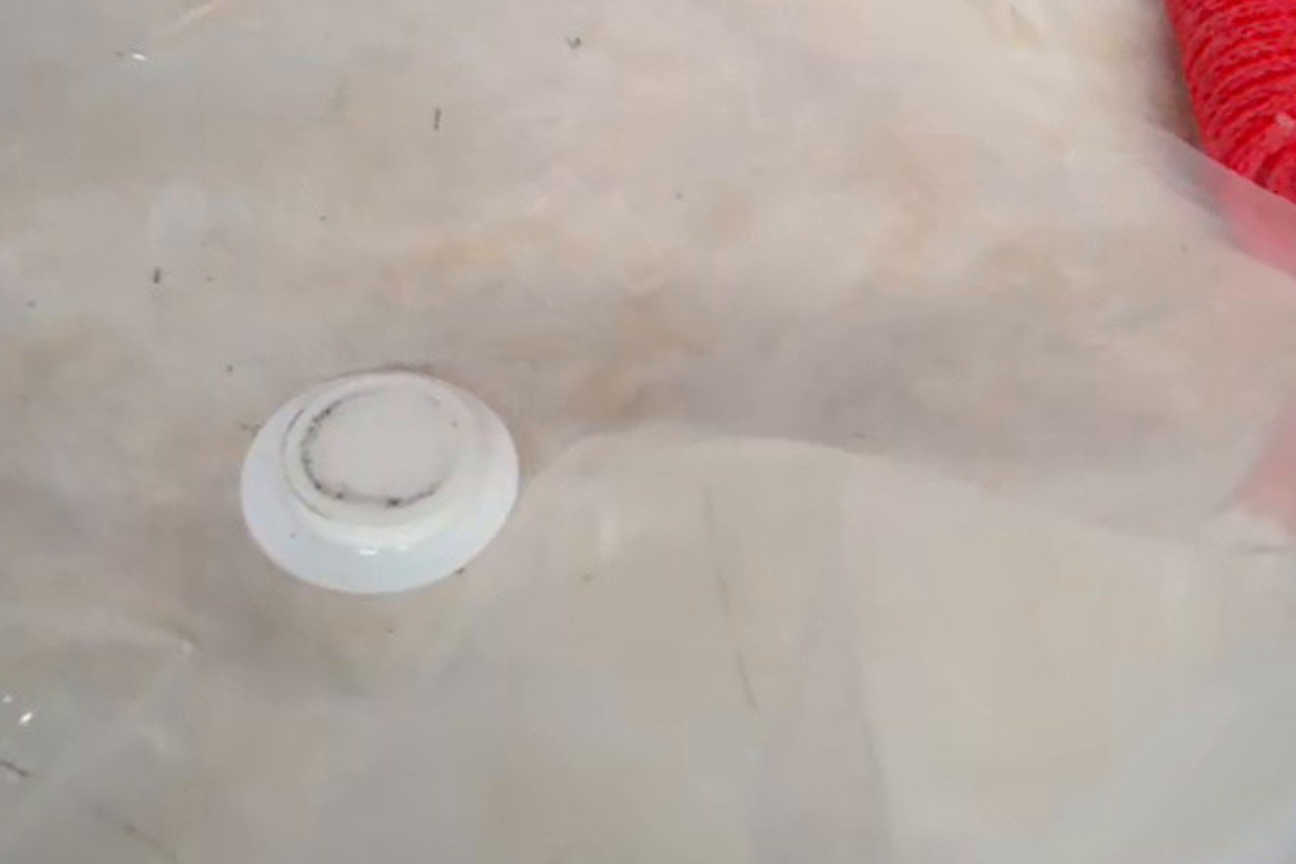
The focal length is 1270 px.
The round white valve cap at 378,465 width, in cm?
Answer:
5.6 centimetres.
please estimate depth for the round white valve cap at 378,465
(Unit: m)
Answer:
0.272 metres.
